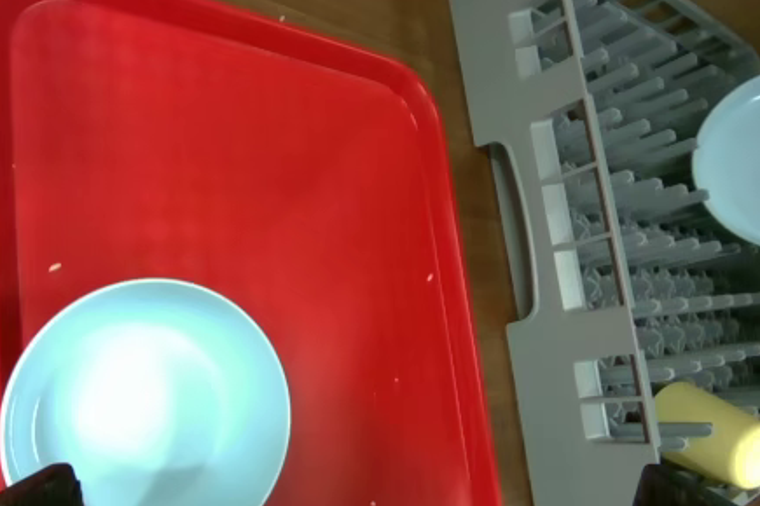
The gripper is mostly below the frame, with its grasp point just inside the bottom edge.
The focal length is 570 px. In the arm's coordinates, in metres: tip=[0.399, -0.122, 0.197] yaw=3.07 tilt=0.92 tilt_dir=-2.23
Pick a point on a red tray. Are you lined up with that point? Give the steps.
Red tray: pixel (212, 149)
Spot straight below the gripper: (89, 462)
Error right in the image ≈ 0.043 m
Error up in the image ≈ 0.172 m
Image right, in the arm's axes = (cos(yaw), sin(yaw)) = (cos(3.07), sin(3.07)) = (-0.997, 0.072)
Image up, in the arm's axes = (-sin(yaw), cos(yaw)) = (-0.072, -0.997)
Move = error right · image right + error up · image up = 0.043 · (-0.997, 0.072) + 0.172 · (-0.072, -0.997) = (-0.055, -0.168) m
Goal = tip + move = (0.399, -0.122) + (-0.055, -0.168) = (0.344, -0.290) m
Distance to move = √((-0.055)² + (-0.168)²) = 0.177 m
Lined up (within 0.02 m)? 0.177 ≥ 0.02, so no
